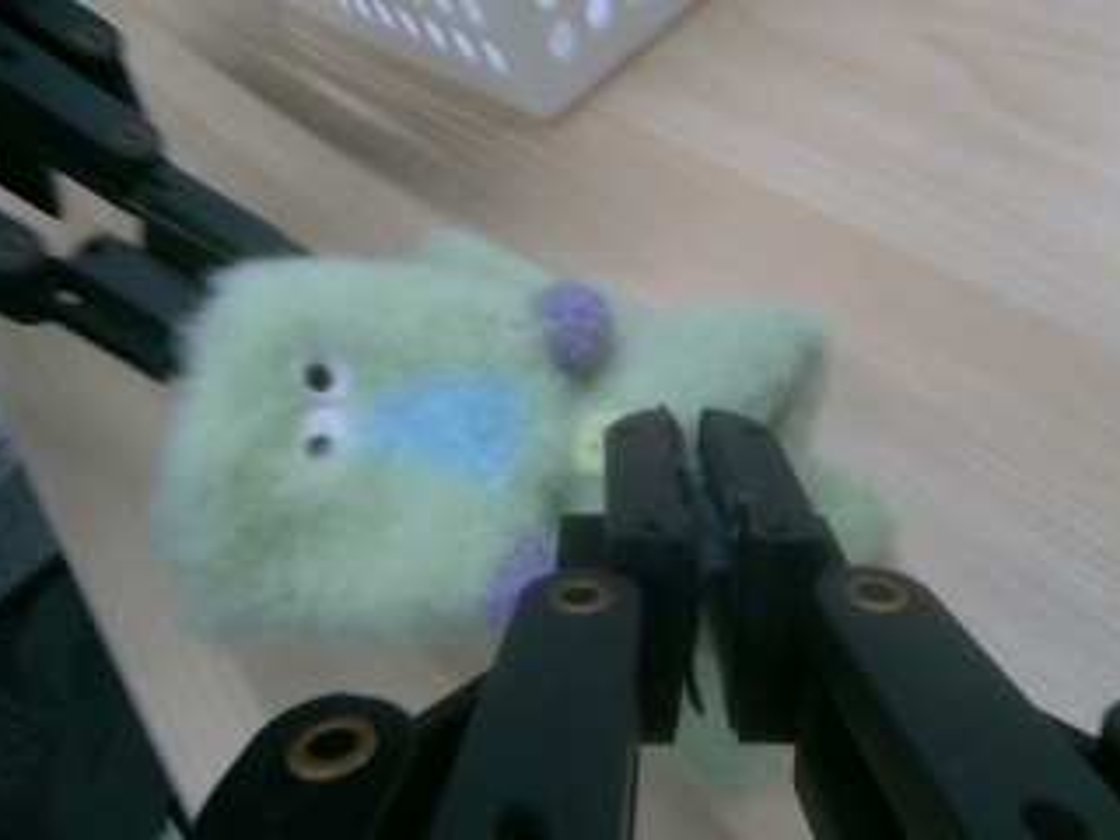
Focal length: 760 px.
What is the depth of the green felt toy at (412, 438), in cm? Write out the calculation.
True size ~ 10.0 cm
Endpoints: (163, 478), (823, 373)
Size in the image = sqrt((823 - 163)**2 + (478 - 373)**2) = 668 px
Distance = focal length * true size / size in the image = 760 * 10.0 / 668 = 11.4 cm
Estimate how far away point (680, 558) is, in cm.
7.3
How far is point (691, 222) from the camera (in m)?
0.195
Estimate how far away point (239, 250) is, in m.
0.142
